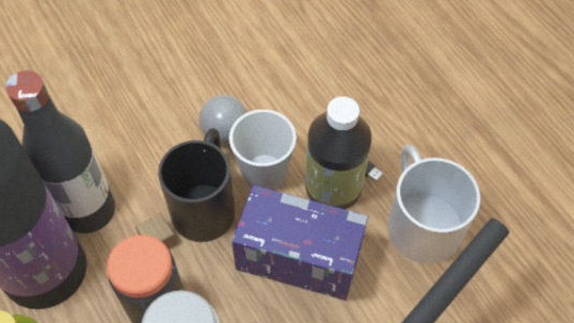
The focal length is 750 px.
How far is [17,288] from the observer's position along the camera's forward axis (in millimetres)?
722

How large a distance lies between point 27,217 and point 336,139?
0.950 feet

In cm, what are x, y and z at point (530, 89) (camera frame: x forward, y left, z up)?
(91.9, -30.2, 9.0)

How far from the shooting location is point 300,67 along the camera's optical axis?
933 mm

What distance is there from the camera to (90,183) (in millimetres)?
747

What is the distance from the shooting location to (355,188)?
2.626 ft

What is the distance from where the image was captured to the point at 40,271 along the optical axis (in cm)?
70.6

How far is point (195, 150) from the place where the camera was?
2.555ft

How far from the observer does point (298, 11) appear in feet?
3.210

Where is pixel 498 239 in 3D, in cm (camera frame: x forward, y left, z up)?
(66.4, -19.0, -7.0)

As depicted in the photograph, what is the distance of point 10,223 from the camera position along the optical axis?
621 millimetres

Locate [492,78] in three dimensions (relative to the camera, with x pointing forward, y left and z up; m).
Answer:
(0.927, -0.256, 0.104)

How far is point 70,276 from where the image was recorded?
2.491 feet
